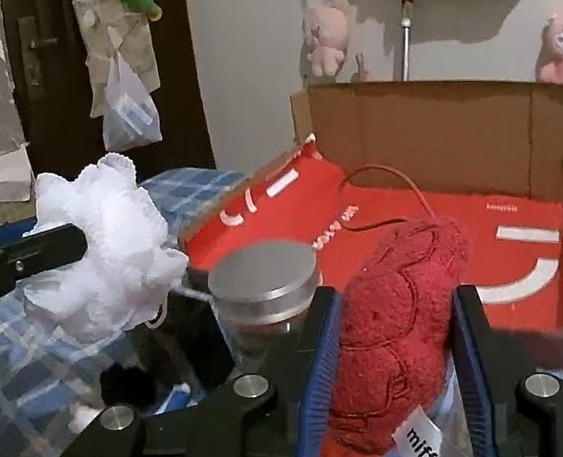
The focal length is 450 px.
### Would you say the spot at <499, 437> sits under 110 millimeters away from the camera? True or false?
true

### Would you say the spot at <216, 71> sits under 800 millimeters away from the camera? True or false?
false

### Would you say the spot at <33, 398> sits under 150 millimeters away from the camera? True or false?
false

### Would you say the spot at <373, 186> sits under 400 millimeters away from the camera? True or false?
false

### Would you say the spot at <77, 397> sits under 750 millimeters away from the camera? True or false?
true

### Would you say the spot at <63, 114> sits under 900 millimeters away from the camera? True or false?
false

